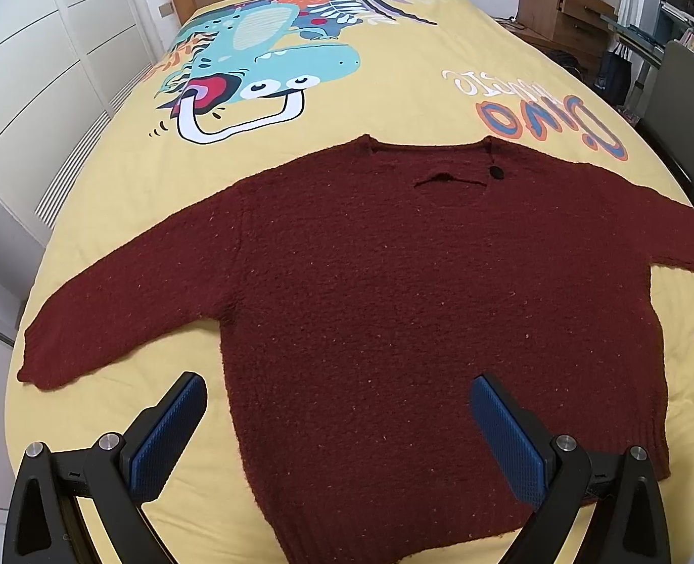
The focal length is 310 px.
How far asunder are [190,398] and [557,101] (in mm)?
781

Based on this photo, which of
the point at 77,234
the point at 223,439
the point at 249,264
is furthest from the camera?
the point at 77,234

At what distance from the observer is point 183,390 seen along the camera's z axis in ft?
0.302

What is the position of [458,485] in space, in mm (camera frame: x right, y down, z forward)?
(93, 168, 205)

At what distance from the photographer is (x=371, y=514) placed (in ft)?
0.659

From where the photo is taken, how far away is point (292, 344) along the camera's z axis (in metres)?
0.271

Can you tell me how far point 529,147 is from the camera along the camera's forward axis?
0.355m

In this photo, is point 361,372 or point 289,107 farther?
point 289,107

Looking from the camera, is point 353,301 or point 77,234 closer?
point 353,301

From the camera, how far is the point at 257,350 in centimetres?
26.9

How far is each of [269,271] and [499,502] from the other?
0.309 metres

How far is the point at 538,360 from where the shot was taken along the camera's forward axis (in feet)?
0.801

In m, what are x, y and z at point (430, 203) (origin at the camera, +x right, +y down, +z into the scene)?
(0.094, -0.088, 0.334)

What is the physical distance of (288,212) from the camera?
337 mm

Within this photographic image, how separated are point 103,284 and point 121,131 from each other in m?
0.522

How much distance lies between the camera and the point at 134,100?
661 millimetres

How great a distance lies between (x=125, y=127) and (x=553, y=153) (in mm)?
924

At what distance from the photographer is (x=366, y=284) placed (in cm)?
29.4

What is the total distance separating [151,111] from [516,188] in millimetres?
803

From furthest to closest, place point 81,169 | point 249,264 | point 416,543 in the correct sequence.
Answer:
point 81,169
point 249,264
point 416,543

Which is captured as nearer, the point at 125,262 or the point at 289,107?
the point at 125,262

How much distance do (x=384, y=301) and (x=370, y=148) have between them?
0.202 metres

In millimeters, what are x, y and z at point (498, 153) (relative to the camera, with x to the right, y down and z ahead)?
(209, -176, 364)
